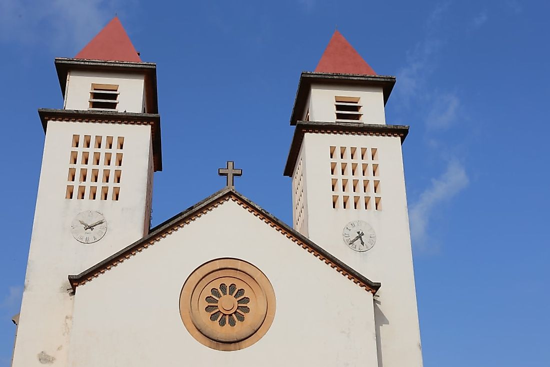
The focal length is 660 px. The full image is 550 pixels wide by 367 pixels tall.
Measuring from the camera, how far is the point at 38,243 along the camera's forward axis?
73.6 ft

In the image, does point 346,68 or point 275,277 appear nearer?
point 275,277

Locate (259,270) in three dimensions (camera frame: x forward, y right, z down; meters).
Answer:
(20.95, -0.50, 2.75)

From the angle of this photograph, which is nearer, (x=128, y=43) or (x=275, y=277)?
(x=275, y=277)

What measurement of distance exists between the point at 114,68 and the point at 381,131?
1064 centimetres

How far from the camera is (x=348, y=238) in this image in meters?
23.9

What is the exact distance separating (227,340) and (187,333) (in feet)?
4.01

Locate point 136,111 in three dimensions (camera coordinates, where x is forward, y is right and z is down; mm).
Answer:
(25172, -5256, -2728)

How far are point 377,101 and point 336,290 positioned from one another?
29.9 feet

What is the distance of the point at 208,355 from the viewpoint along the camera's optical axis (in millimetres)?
19531

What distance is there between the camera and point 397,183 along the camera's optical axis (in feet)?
82.3

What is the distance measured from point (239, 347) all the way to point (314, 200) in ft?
22.3

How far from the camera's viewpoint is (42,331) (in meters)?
21.1

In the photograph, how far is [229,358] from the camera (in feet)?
64.2

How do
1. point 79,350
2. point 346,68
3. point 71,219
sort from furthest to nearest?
point 346,68, point 71,219, point 79,350

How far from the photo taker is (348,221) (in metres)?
24.2

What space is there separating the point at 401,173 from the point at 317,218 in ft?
12.8

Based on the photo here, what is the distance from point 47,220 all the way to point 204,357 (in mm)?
7724

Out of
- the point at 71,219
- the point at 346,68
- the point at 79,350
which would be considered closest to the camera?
the point at 79,350

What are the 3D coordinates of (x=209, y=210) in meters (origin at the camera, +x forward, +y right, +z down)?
(21.58, -2.14, 0.89)

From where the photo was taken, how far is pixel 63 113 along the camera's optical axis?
2441cm

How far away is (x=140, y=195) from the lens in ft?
77.7
